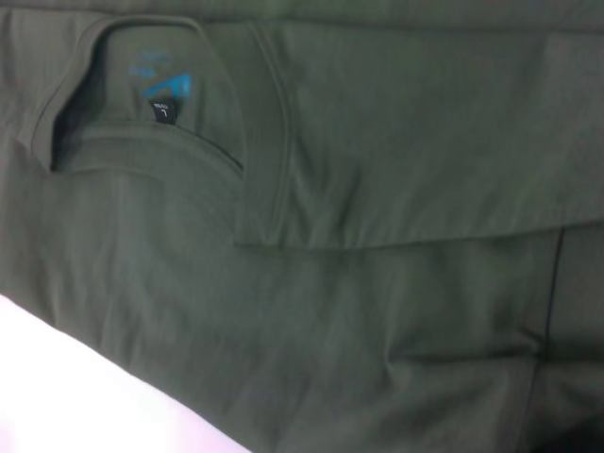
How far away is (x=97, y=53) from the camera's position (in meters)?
0.38

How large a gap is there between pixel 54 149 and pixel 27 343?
5.48 inches

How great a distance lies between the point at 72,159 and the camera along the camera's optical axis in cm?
39.1

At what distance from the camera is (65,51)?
0.40 meters

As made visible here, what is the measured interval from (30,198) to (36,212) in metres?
0.01

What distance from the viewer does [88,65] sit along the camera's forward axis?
14.81 inches

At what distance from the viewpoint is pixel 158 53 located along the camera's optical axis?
34.8 centimetres

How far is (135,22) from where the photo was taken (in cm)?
35.9

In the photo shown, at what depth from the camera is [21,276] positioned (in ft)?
1.35

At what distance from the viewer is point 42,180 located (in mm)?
418

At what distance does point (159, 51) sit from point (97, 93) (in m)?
0.06

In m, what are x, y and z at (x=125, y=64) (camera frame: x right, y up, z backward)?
(-0.114, 0.104, -0.363)

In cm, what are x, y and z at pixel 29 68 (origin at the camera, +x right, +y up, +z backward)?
(-20.4, 11.8, -42.3)

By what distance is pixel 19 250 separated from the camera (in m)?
0.42

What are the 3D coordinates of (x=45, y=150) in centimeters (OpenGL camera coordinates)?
(-18.0, 5.4, -39.8)
